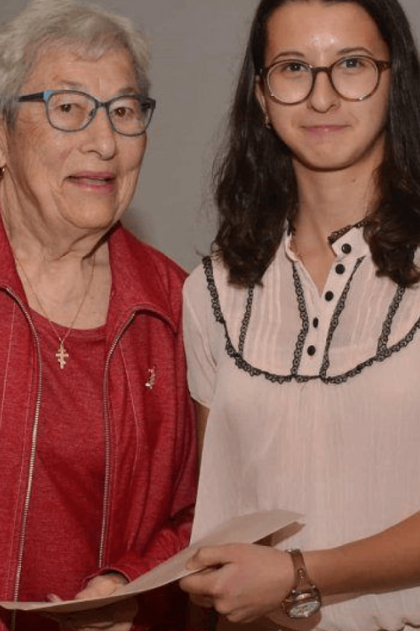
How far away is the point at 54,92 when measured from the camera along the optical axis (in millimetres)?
2258

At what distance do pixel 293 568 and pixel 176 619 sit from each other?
52cm

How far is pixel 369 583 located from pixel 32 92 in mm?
1013

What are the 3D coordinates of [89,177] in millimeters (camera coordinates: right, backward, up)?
(-214, -2307, 245)

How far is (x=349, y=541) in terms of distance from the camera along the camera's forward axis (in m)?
2.08

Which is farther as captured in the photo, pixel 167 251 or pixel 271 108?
pixel 167 251

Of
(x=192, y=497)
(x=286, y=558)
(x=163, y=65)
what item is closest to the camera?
(x=286, y=558)

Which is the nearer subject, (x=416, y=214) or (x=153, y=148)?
(x=416, y=214)

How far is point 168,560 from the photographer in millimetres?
2117

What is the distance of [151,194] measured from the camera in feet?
10.8

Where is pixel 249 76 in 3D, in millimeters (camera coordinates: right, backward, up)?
(69, -2284, 419)

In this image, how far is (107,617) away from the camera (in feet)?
7.50

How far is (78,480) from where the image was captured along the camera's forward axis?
2299 mm

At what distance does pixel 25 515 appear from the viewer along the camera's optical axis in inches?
88.5

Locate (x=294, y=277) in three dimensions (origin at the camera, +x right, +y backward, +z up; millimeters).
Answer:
(146, -2244, 66)

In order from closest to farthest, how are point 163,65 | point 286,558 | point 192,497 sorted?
1. point 286,558
2. point 192,497
3. point 163,65

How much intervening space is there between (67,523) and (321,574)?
0.50 meters

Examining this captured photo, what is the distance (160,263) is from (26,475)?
519 millimetres

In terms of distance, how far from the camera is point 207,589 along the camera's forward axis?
201cm

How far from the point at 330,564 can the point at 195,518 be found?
341mm

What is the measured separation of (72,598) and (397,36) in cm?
111

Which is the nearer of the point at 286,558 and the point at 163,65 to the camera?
the point at 286,558

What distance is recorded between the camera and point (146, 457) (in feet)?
7.80
